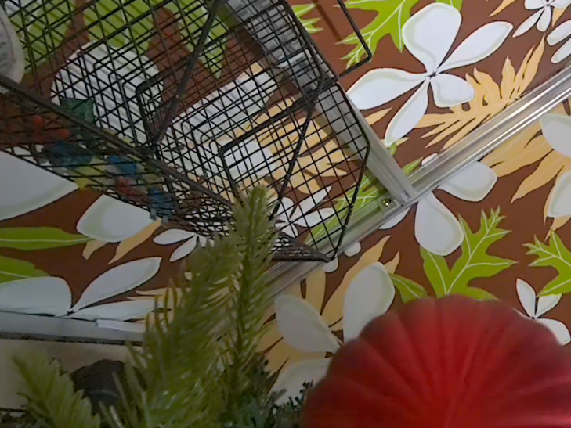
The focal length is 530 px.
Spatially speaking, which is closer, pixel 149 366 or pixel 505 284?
pixel 149 366

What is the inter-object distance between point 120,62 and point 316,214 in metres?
0.399

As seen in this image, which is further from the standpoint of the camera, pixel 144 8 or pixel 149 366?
pixel 144 8

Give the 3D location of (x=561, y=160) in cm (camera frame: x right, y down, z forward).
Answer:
(42.0, -7.3, 73.1)

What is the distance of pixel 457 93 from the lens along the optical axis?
0.667 metres

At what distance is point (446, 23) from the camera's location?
0.538 metres

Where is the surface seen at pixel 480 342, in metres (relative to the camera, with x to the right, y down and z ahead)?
(0.030, 0.019, 0.078)

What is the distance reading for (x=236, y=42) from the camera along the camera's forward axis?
1.519ft

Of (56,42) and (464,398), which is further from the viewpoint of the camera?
(56,42)

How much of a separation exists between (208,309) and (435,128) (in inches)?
24.40

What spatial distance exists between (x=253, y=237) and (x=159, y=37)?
0.276 meters

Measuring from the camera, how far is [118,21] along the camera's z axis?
1.347 ft

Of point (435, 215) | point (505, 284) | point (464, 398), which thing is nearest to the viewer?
point (464, 398)

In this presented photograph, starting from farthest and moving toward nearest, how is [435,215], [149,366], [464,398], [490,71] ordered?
[435,215] → [490,71] → [149,366] → [464,398]

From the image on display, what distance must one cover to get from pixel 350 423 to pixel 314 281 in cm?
80.4

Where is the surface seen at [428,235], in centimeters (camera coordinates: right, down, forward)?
(22.4, 3.3, 80.7)

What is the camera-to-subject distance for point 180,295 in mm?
168

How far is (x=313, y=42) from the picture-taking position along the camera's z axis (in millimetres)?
446

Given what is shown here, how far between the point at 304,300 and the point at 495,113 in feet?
1.343

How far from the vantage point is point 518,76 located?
69.4 cm

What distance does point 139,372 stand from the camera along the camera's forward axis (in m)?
0.170

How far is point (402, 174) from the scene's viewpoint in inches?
29.71

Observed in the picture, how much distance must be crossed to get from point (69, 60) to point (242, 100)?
138mm
